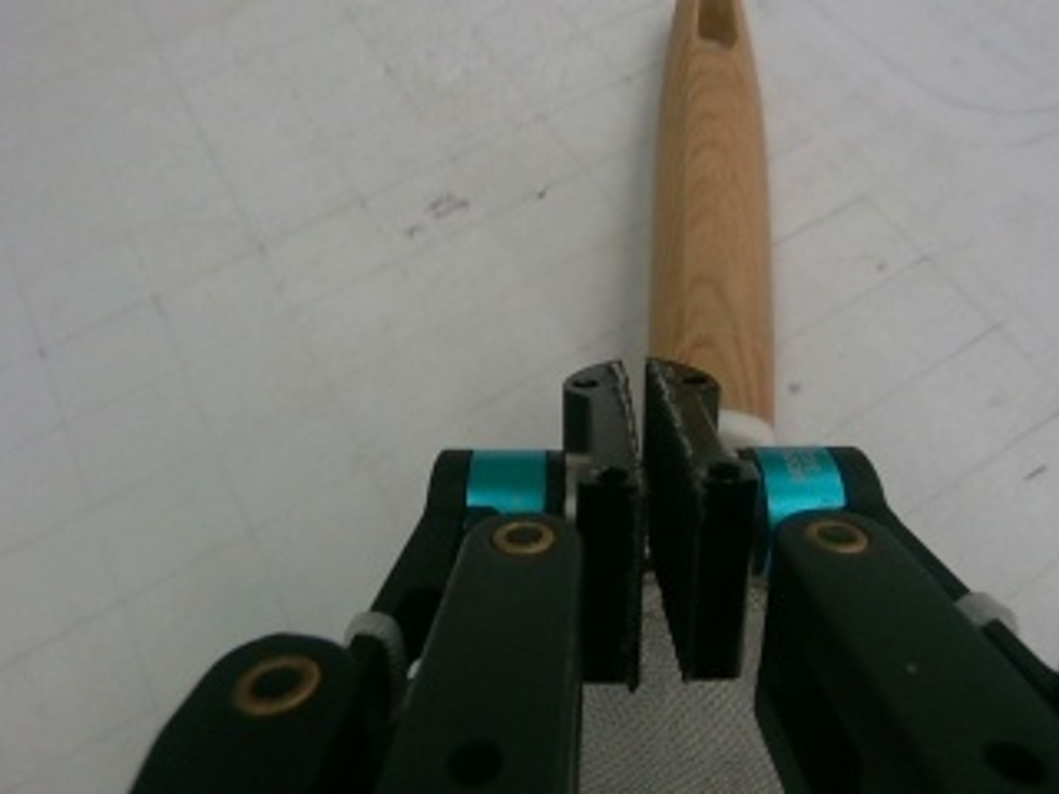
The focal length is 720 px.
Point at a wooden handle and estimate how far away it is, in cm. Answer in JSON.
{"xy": [713, 322], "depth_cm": 11.6}
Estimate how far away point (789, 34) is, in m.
0.18
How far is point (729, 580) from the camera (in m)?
0.07
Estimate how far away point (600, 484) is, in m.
0.07
